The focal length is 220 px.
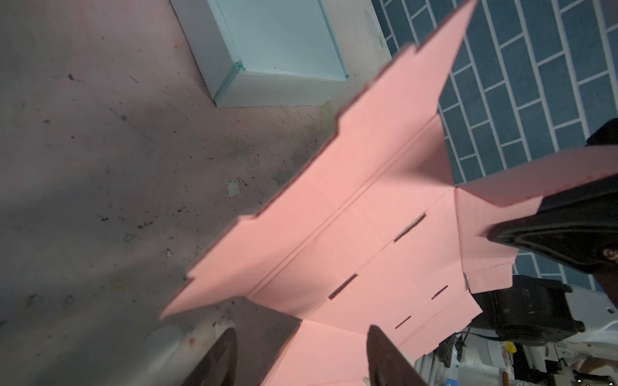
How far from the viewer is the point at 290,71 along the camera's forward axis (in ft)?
0.58

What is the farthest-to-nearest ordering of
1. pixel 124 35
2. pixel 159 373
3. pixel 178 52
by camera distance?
pixel 178 52, pixel 124 35, pixel 159 373

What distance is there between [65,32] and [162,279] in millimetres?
138

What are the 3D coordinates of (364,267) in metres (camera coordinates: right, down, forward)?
(0.034, 0.028, 0.116)

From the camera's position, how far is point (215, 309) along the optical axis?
14.2 centimetres

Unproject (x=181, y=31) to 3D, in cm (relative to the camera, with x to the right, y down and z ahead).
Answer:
(-9.1, -12.7, 16.4)

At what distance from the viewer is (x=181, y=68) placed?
0.16 metres

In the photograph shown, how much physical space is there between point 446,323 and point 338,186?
279mm

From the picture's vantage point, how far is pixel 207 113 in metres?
0.17

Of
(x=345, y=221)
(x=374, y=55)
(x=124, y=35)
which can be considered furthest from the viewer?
(x=374, y=55)

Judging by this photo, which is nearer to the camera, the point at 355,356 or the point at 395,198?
the point at 395,198

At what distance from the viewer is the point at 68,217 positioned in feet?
0.35

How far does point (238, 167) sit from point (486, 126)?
0.62m

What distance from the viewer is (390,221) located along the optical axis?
3.97 inches

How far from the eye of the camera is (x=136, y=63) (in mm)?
140

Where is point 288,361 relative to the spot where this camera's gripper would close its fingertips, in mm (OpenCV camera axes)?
(-6, 31, 33)

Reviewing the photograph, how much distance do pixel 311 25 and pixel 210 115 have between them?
0.14 meters

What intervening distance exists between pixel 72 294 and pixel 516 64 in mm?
734

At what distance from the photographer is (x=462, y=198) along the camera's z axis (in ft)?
0.36

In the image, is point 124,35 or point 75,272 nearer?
point 75,272

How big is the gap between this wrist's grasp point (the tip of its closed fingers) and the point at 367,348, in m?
0.03

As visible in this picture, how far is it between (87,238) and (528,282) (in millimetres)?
502

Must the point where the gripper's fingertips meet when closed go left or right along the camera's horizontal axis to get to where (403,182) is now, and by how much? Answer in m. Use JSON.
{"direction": "right", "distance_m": 0.043}

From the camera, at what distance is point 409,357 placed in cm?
26.9

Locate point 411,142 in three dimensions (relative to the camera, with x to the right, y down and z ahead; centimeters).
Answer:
(3.9, -2.2, 7.6)

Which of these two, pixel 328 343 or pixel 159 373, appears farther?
pixel 328 343

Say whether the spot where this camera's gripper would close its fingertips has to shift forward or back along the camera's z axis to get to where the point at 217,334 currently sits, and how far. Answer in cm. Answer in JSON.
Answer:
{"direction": "forward", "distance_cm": 4.5}
